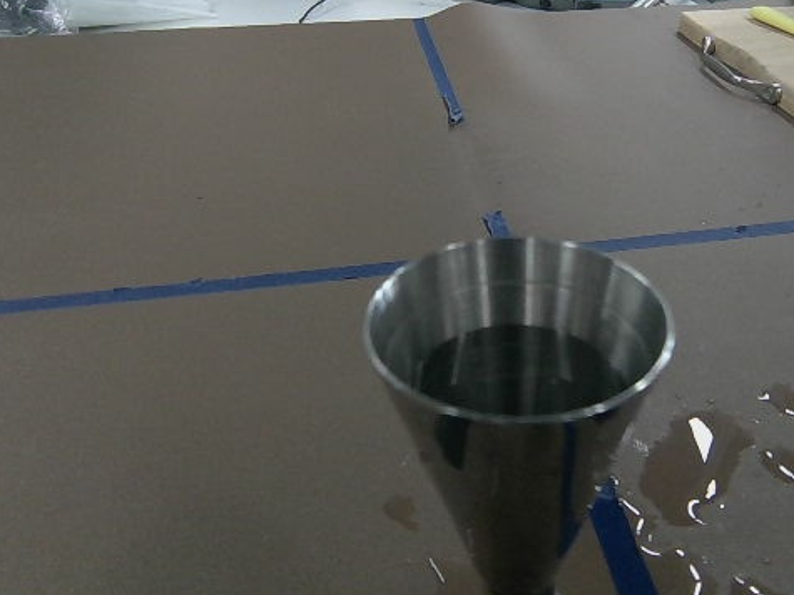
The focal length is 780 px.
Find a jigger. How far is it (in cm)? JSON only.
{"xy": [519, 351], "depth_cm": 14.6}
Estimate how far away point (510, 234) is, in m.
0.371
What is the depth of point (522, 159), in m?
0.442
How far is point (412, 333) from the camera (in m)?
0.136
